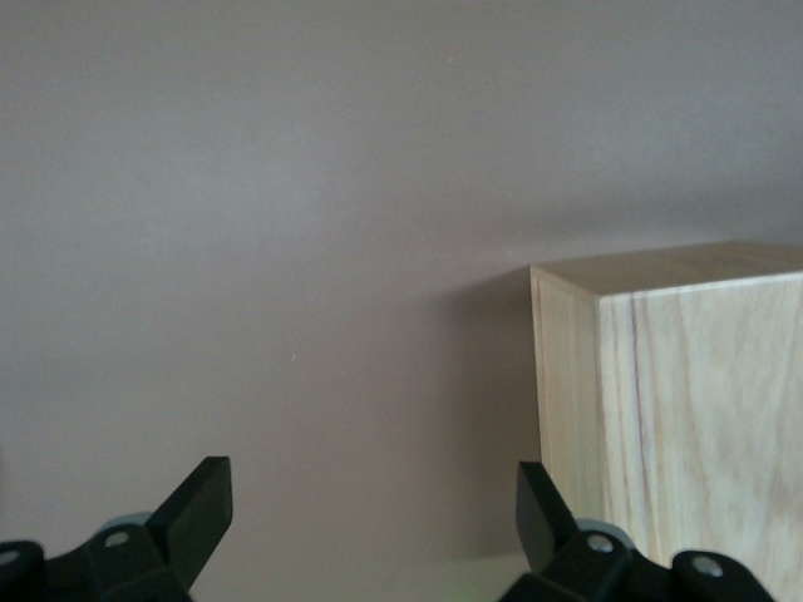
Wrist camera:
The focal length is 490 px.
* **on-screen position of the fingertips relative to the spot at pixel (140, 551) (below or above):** above
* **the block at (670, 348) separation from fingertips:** 34 cm
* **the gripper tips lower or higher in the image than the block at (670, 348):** lower
